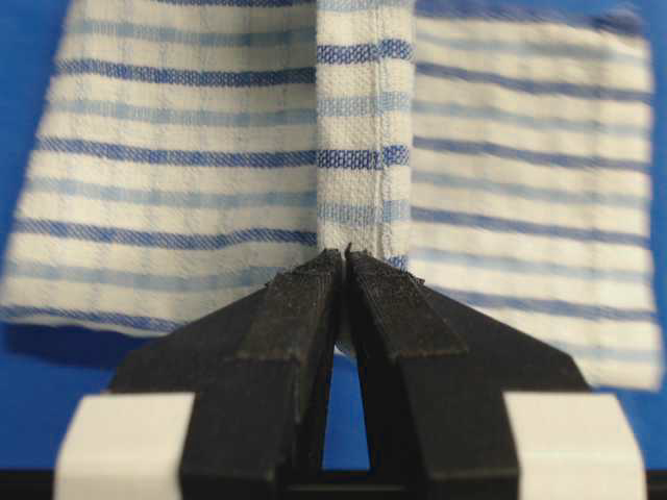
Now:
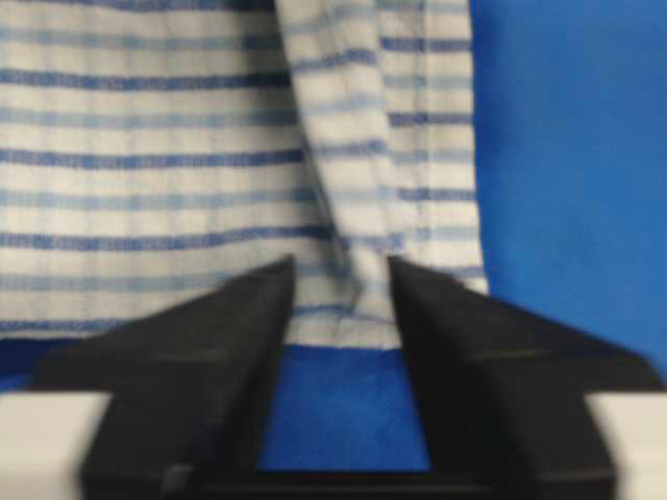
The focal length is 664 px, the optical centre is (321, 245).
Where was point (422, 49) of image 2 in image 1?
[597, 94]
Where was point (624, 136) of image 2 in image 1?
out of view
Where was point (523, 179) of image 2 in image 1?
out of view
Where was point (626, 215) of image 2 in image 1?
out of view
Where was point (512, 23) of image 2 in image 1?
out of view
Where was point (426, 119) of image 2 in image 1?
[598, 162]
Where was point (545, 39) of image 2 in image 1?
out of view
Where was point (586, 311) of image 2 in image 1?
out of view
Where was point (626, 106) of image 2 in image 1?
out of view
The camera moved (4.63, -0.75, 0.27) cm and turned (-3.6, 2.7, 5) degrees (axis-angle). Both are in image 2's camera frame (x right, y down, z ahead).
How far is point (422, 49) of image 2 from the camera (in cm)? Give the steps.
Same point in image 1: (597, 94)
Lens distortion: small
Without the rotation = (597, 94) rotated by (3.6, -2.7, -5) degrees = (550, 30)
Disparity in x = 550 - 422 = 128 px
Pixels from centre = 550 - 321 = 229 px
Depth = (focal length * move right - pixels from centre * move ahead) / disparity = (664 * 4.63 - 229 * 0.27) / 128 = (3074.32 - 61.83) / 128 = 3012.49 / 128 = 23.5 cm
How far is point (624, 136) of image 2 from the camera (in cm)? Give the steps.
Same point in image 1: out of view, so can't triangulate
Estimated depth: about 24.4 cm
